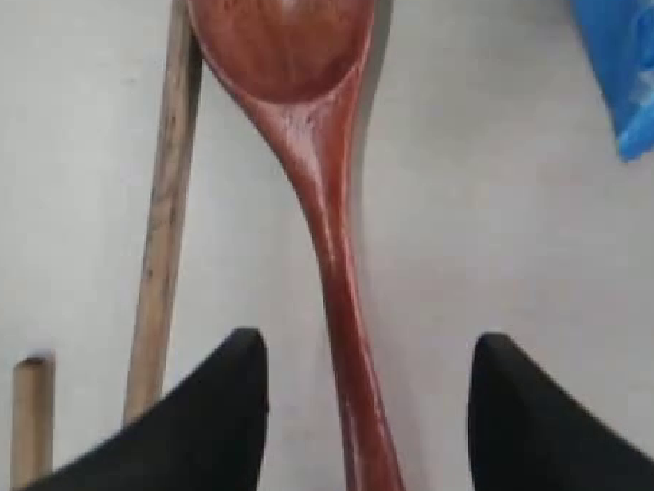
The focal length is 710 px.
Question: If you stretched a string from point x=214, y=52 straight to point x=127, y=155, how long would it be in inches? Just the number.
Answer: 1.2

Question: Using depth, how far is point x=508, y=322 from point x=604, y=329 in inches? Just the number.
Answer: 0.8

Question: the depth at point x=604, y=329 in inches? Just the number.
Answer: 6.3

